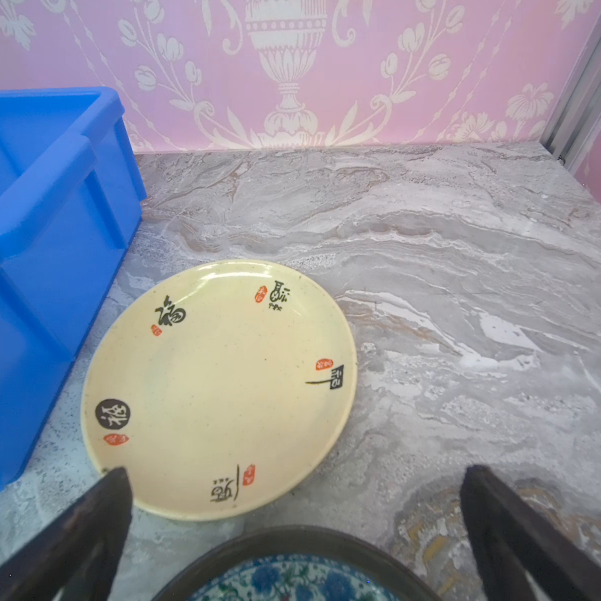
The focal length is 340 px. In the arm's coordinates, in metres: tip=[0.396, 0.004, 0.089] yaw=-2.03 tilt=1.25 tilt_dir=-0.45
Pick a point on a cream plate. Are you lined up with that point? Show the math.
Cream plate: pixel (222, 384)
Going straight down, the gripper lands at: (297, 539)
Error right in the image ≈ -0.043 m
Error up in the image ≈ 0.077 m
Image right, in the arm's axes = (cos(yaw), sin(yaw)) = (cos(-2.03), sin(-2.03)) = (-0.443, -0.896)
Image up, in the arm's axes = (-sin(yaw), cos(yaw)) = (0.896, -0.443)
Move = error right · image right + error up · image up = -0.043 · (-0.443, -0.896) + 0.077 · (0.896, -0.443) = (0.088, 0.004) m
New position = tip + move = (0.396, 0.004) + (0.088, 0.004) = (0.484, 0.008) m
Length of the move = √(0.088² + 0.004²) = 0.088 m
Lined up (within 0.02 m)? 0.088 ≥ 0.02, so no
